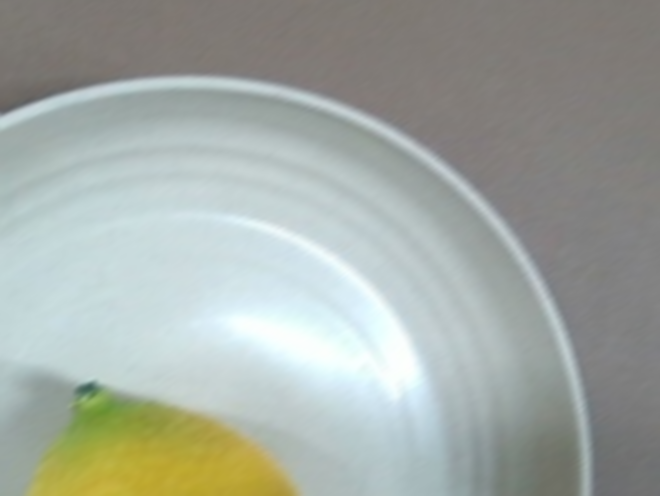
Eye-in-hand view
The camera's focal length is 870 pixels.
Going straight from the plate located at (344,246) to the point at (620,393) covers 10.4 centimeters.
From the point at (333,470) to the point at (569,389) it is 6.5 centimeters.
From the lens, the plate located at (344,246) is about 22.3 centimeters away.
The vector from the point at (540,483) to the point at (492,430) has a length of 1.9 centimeters.
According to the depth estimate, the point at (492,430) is 23.2 centimeters from the camera.
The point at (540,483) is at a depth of 23.1 centimeters.
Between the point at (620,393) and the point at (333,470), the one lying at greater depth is the point at (620,393).
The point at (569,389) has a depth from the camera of 22.7 centimeters.
